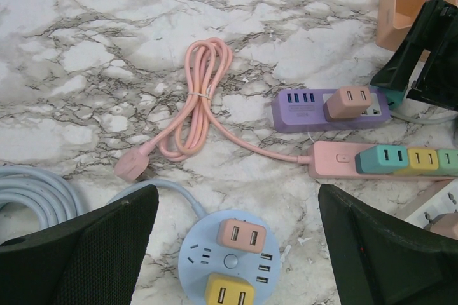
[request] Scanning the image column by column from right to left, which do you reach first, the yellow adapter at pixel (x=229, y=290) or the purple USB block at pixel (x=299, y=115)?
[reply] the purple USB block
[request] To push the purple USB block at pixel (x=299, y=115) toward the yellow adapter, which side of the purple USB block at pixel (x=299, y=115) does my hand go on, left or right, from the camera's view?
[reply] right
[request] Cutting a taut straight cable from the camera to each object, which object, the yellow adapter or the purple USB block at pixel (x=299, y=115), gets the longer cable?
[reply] the purple USB block
